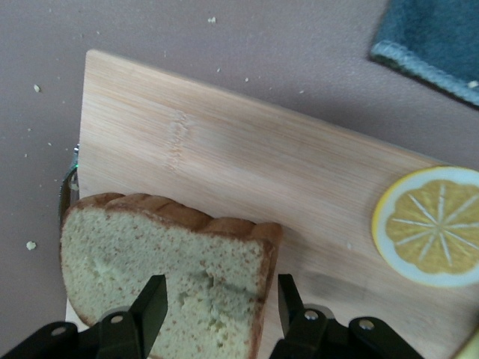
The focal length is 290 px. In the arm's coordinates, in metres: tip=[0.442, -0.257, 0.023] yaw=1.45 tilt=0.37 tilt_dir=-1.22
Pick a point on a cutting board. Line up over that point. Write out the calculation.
Cutting board: at (205, 146)
Where the gripper would land: (222, 285)
Offset right in the image ≈ -0.013 m
Offset up in the image ≈ 0.077 m
Image right, in the arm's axes = (cos(yaw), sin(yaw)) = (cos(1.45), sin(1.45)) = (0.121, 0.993)
Image up, in the arm's axes = (-sin(yaw), cos(yaw)) = (-0.993, 0.121)
Move = offset right * image right + offset up * image up = -0.013 * (0.121, 0.993) + 0.077 * (-0.993, 0.121) = (-0.078, -0.004) m
Goal = tip + move = (0.442, -0.257) + (-0.078, -0.004) = (0.364, -0.261) m
Distance to move = sqrt((-0.078)^2 + (-0.004)^2) = 0.078 m
Lined up before the move (within 0.02 m)? 0.078 >= 0.02, so no
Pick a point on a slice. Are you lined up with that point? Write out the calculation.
Slice: at (122, 239)
Where the gripper would land: (222, 285)
Offset right in the image ≈ -0.062 m
Offset up in the image ≈ 0.022 m
Image right, in the arm's axes = (cos(yaw), sin(yaw)) = (cos(1.45), sin(1.45)) = (0.121, 0.993)
Image up, in the arm's axes = (-sin(yaw), cos(yaw)) = (-0.993, 0.121)
Move = offset right * image right + offset up * image up = -0.062 * (0.121, 0.993) + 0.022 * (-0.993, 0.121) = (-0.029, -0.059) m
Goal = tip + move = (0.442, -0.257) + (-0.029, -0.059) = (0.413, -0.316) m
Distance to move = sqrt((-0.029)^2 + (-0.059)^2) = 0.066 m
Lined up (within 0.02 m)? 0.066 >= 0.02, so no
